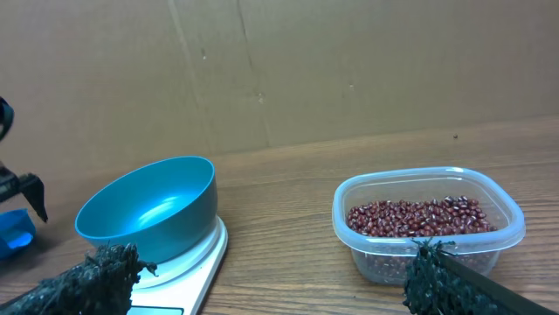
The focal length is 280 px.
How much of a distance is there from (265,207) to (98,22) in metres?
0.54

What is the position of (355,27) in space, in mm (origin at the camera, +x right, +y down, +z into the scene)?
(145, -237, 519)

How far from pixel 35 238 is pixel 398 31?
75.2 cm

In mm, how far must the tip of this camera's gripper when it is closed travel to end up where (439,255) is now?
50

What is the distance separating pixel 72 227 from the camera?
20.04 inches

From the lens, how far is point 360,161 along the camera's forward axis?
515mm

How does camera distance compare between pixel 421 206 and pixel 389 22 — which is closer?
pixel 421 206

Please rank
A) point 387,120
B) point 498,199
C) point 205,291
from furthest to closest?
point 387,120 → point 205,291 → point 498,199

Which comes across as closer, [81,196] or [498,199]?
[498,199]

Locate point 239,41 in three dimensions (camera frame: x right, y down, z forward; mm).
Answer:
(-75, -230, 567)

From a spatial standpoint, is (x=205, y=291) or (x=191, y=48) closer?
(x=205, y=291)

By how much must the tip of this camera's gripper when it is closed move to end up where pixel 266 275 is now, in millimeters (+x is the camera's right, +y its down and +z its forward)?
(-11, 101, 230)

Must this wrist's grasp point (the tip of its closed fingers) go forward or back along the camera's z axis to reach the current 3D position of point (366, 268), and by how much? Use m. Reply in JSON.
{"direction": "forward", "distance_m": 0.177}

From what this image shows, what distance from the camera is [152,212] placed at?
0.41 metres

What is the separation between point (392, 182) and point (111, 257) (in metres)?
0.31

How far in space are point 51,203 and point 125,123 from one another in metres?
0.24

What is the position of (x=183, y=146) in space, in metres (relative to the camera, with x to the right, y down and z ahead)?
(-0.229, -0.024, 0.696)

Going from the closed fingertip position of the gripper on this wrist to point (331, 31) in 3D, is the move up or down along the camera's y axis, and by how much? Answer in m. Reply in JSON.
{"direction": "up", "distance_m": 0.270}

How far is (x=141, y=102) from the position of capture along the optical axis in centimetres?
66.3

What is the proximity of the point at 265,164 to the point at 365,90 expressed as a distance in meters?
0.25

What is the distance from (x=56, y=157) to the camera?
0.78 meters

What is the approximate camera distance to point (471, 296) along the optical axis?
0.07m

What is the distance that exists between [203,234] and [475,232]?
0.935ft

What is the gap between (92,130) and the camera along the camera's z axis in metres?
0.72

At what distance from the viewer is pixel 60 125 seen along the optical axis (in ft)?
2.41

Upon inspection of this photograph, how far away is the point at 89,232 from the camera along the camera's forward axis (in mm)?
316

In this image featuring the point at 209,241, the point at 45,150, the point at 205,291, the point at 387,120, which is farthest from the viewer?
the point at 45,150
